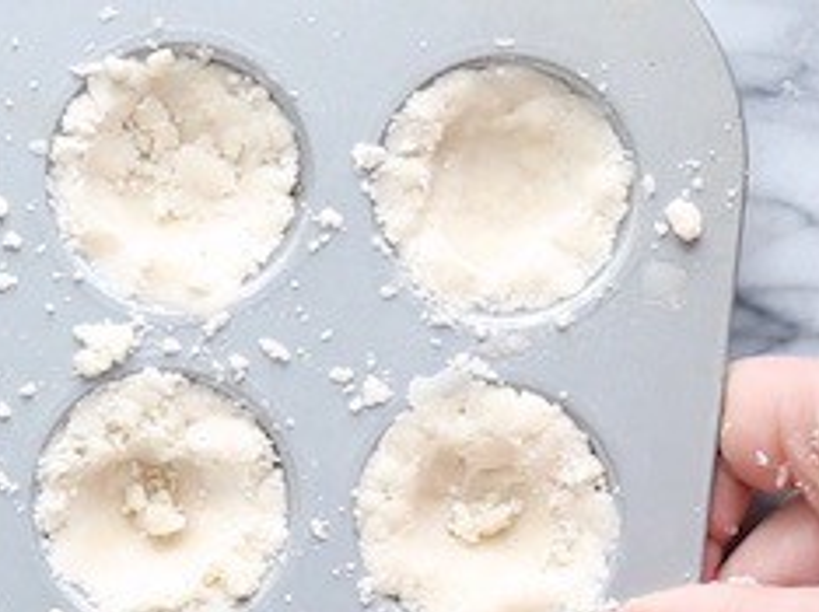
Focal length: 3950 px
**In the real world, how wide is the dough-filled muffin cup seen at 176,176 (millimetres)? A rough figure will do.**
49mm.

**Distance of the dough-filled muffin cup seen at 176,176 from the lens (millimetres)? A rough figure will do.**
701mm.

